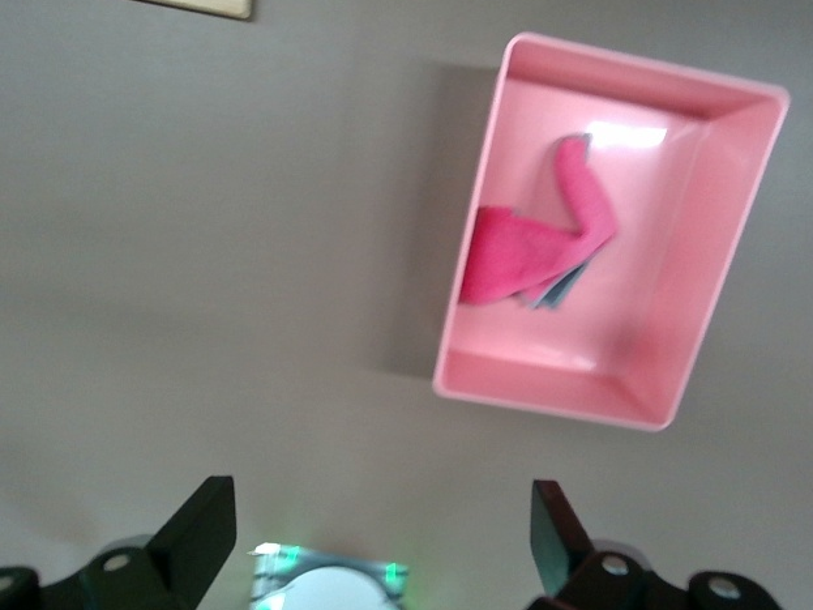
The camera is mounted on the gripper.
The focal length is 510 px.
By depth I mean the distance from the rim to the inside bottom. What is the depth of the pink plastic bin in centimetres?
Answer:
approx. 9.7 cm
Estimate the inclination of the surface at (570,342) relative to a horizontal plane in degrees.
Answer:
approx. 1°
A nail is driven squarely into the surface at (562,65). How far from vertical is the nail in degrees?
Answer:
approx. 83°
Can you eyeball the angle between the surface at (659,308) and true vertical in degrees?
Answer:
approx. 4°
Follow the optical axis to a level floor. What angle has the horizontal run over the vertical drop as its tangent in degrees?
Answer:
approx. 17°
